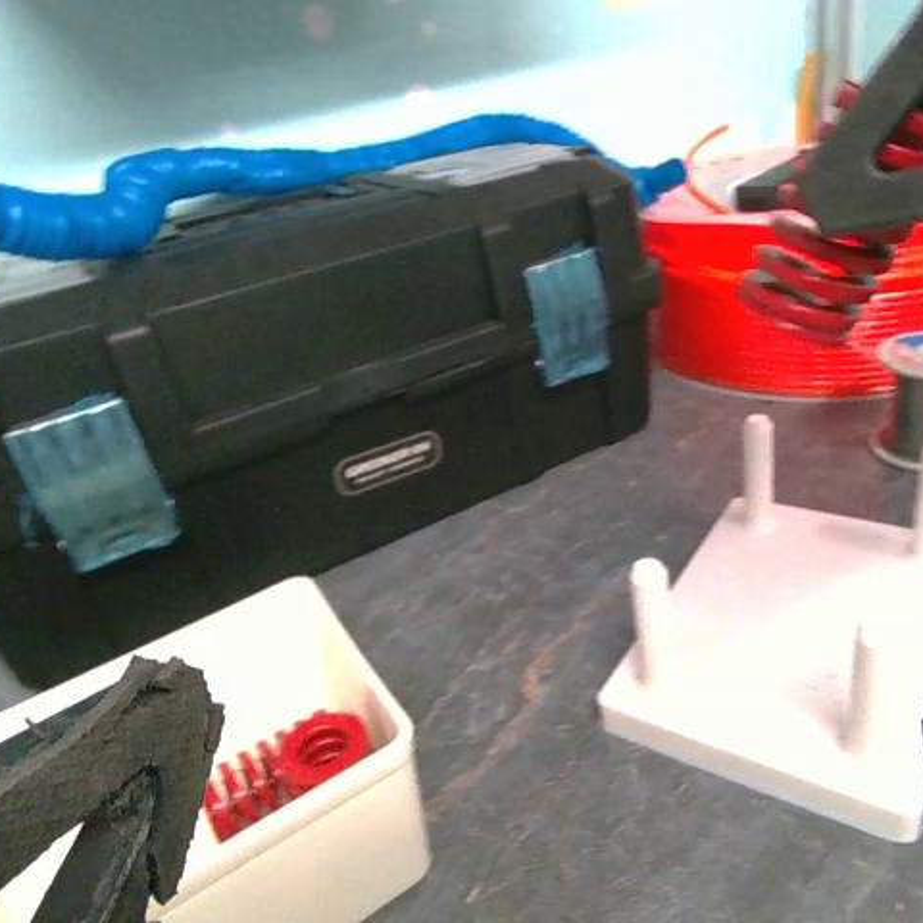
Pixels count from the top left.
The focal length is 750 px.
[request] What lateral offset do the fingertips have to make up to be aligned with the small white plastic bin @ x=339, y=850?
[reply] left by 7.2cm
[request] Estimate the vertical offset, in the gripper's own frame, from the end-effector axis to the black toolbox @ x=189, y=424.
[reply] down by 5.8cm
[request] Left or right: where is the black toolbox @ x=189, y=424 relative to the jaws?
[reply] left
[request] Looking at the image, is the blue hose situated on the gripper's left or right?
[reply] left
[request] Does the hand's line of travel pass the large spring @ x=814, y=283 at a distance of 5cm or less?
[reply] no
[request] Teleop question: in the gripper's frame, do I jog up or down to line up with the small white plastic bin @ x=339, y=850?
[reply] down
